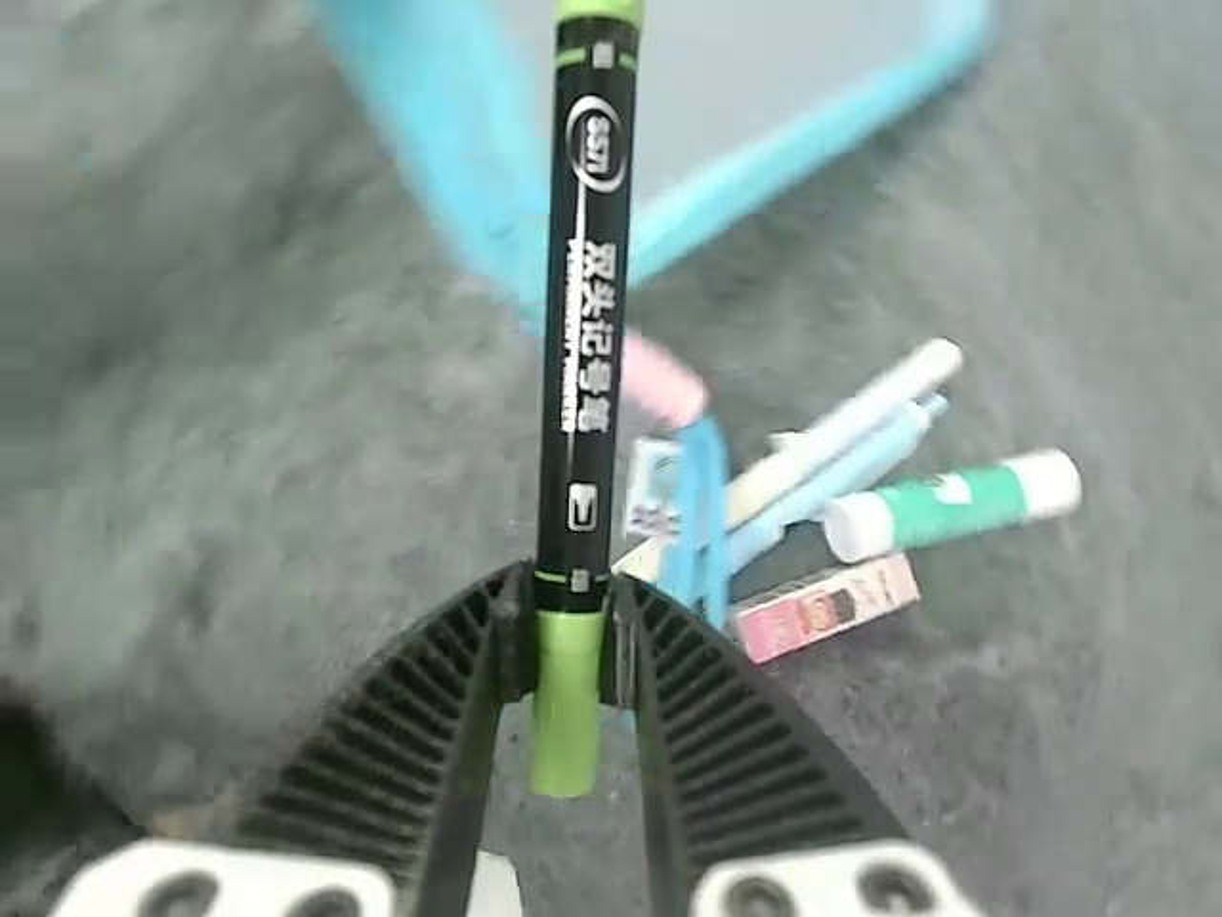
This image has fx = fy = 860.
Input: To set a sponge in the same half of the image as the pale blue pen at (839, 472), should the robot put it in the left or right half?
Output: right
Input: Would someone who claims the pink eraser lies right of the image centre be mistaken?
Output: no
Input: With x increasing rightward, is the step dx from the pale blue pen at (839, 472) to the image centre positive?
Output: no
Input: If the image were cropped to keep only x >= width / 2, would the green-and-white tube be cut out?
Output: no
